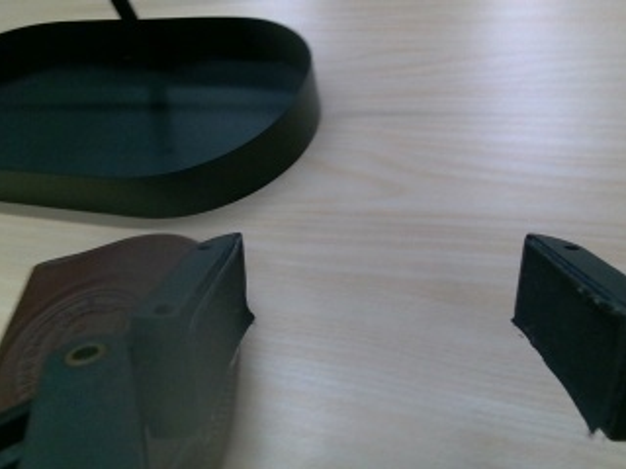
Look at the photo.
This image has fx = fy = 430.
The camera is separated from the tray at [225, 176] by twenty-one centimetres.
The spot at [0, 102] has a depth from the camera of thirty-three centimetres.
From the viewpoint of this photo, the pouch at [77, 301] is sixteen centimetres away.
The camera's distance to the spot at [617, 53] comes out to twenty-four centimetres.
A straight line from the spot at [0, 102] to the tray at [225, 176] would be twenty-four centimetres long.
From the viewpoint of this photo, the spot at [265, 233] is twenty-one centimetres away.
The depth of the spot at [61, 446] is five centimetres.
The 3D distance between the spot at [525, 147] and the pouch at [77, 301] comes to twenty-one centimetres.
